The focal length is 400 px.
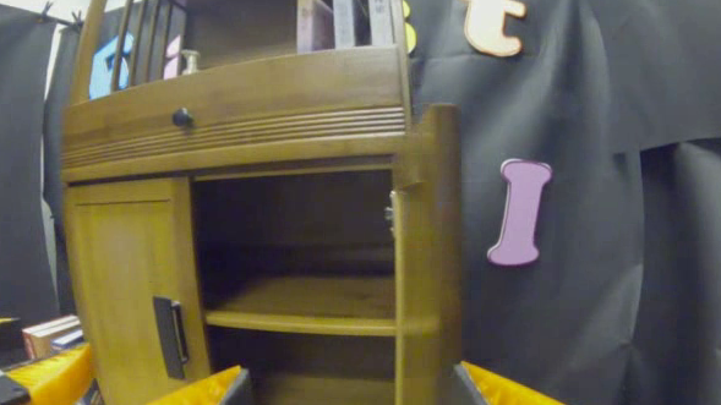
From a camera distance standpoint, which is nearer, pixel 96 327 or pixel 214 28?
pixel 96 327

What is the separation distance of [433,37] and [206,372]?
40.60 inches

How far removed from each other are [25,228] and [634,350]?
2.006 metres

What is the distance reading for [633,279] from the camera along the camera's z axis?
2.814 feet

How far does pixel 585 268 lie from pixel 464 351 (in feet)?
1.361

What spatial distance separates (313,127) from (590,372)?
1.032 metres

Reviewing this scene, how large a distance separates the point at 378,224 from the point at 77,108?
24.92 inches

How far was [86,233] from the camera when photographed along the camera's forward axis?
515 millimetres

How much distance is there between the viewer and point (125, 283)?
50.8 centimetres

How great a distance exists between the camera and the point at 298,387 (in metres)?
0.732

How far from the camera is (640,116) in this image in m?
0.757

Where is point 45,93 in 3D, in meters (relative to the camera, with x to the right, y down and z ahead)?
(-1.260, -0.525, 1.139)

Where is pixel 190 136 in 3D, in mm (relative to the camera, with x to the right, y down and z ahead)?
(-225, -102, 480)

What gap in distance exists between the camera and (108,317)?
51.6 centimetres

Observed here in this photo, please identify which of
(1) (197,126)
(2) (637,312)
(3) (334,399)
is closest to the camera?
(1) (197,126)

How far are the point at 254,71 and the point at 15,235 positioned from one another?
1.248 m

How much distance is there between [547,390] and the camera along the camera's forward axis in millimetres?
899

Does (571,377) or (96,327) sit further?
(571,377)

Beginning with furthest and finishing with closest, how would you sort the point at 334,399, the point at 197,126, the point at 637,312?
1. the point at 637,312
2. the point at 334,399
3. the point at 197,126

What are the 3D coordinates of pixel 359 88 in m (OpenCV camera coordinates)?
(-0.001, -0.152, 0.442)

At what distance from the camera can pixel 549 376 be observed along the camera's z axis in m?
0.906

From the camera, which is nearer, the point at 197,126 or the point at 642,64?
the point at 197,126

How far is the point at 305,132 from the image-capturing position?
0.451 metres
